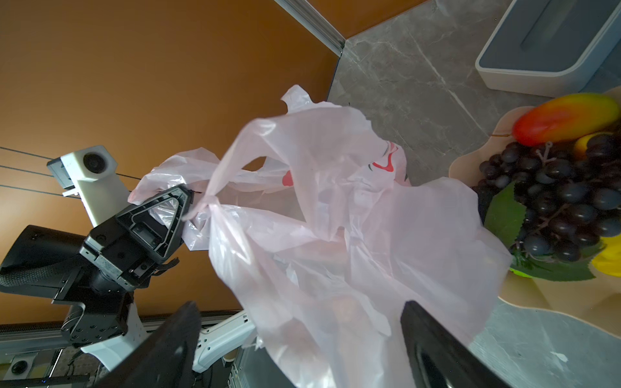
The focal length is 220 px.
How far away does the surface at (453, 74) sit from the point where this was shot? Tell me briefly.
It's 0.449 m away.
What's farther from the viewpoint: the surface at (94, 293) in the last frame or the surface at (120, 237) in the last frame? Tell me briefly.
The surface at (94, 293) in the last frame is more distant.
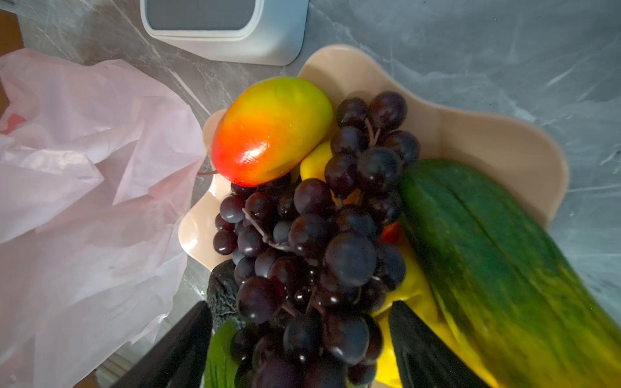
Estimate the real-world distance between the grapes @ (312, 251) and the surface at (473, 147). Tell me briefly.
Looks like 0.090 m.
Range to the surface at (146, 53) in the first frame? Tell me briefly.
0.534 m, roughly.
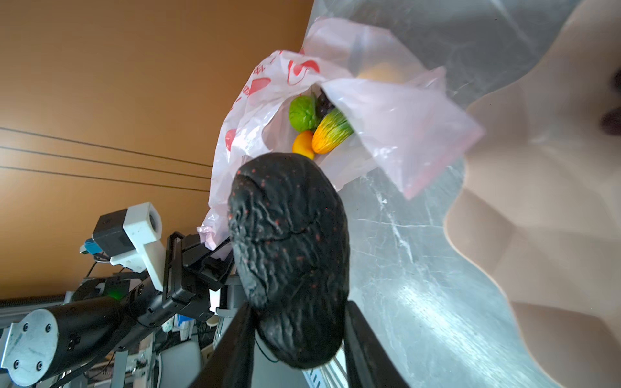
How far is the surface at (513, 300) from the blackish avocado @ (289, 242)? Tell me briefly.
Just about 0.193 m.
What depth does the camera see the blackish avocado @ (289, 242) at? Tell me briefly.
0.085 m, roughly.
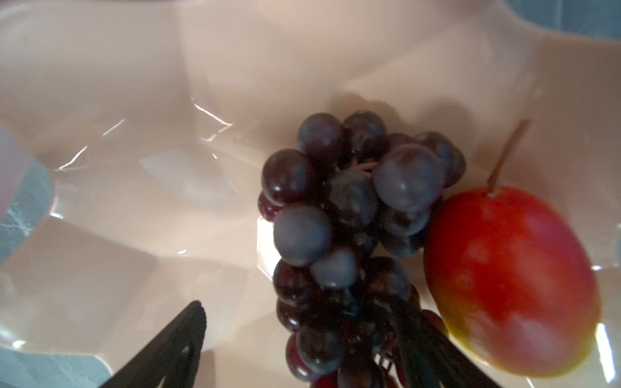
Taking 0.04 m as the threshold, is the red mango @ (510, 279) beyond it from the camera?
yes
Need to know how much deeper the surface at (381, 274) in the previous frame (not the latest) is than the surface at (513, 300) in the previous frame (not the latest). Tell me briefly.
Something like 0.149 m.
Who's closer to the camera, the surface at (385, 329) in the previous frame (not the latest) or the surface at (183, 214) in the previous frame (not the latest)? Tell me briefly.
The surface at (385, 329) in the previous frame (not the latest), by the look of it.
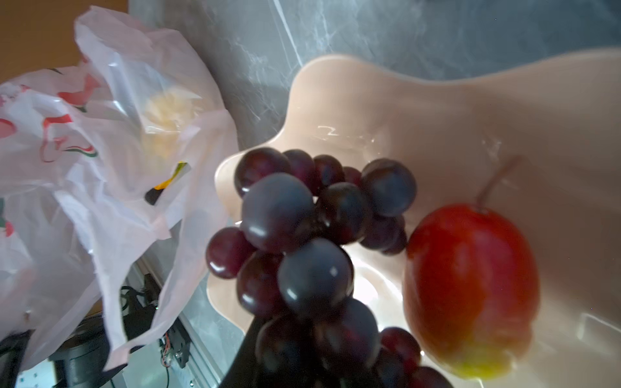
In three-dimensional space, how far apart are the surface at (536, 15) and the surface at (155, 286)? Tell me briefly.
That's roughly 0.622 m.
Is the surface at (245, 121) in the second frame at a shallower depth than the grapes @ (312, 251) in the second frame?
no
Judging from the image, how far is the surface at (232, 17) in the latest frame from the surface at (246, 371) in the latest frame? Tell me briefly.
0.293 m or so.
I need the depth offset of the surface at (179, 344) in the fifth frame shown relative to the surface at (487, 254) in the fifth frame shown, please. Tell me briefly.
I'd say 0.321 m.
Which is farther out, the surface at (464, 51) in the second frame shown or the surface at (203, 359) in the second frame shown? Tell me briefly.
The surface at (464, 51) in the second frame shown is deeper.
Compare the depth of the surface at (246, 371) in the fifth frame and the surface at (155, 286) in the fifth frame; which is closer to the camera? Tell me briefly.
I'd say the surface at (246, 371) in the fifth frame.
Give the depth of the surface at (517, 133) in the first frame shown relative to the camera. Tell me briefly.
The camera is 0.288 m from the surface at (517, 133) in the first frame shown.
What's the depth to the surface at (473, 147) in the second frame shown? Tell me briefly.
The camera is 0.105 m from the surface at (473, 147) in the second frame shown.
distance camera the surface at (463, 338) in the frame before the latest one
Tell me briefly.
Maybe 0.085 m.
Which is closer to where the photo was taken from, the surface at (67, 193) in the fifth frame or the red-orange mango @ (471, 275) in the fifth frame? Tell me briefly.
It's the red-orange mango @ (471, 275) in the fifth frame.
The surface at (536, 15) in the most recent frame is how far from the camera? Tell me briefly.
Depth: 0.103 m.
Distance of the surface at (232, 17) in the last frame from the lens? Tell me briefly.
I'd estimate 0.239 m.
